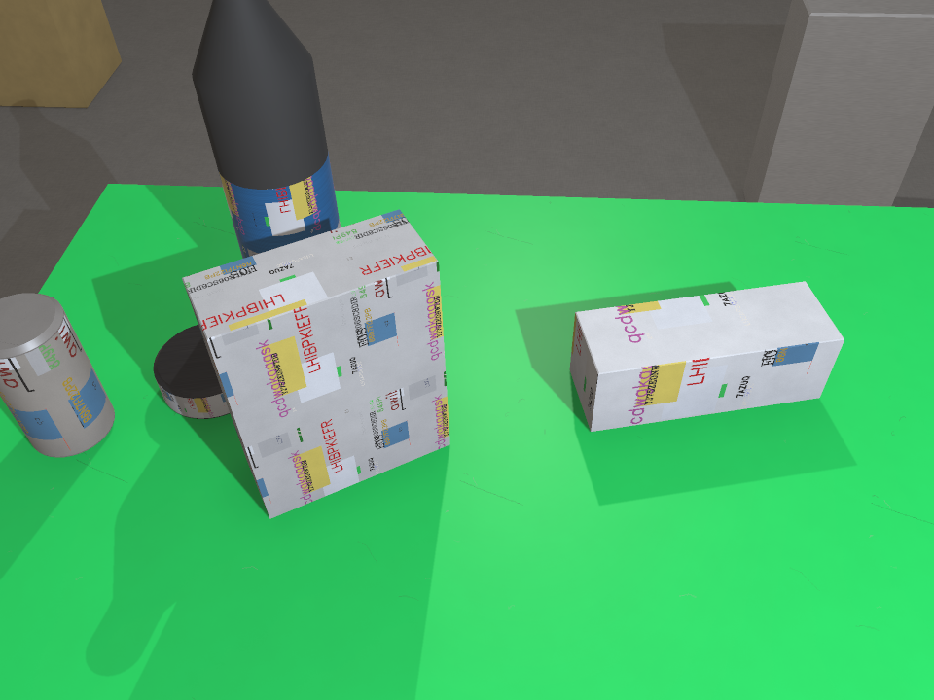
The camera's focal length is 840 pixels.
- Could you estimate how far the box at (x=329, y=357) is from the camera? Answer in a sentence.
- That's 54.0 cm.
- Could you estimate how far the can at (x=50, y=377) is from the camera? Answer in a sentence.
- That's 60.6 cm.
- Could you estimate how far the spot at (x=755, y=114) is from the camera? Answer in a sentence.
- That's 213.8 cm.
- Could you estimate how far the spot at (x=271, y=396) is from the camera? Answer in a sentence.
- That's 53.9 cm.
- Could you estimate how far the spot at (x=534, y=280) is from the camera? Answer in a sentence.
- That's 79.8 cm.
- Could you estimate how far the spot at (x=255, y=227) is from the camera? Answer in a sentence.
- That's 67.5 cm.
